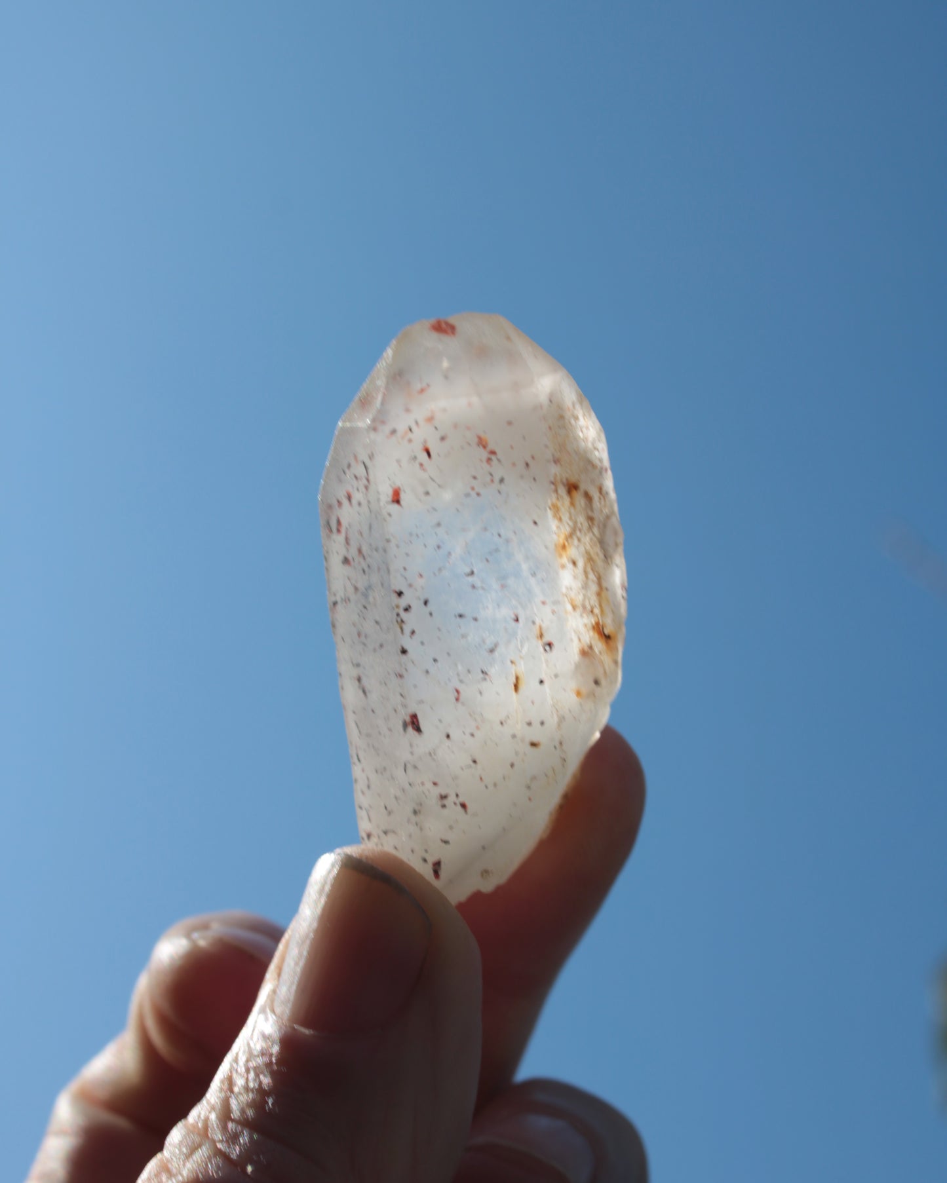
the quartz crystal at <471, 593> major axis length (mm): 57
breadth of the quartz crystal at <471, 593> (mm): 29
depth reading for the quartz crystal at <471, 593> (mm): 131
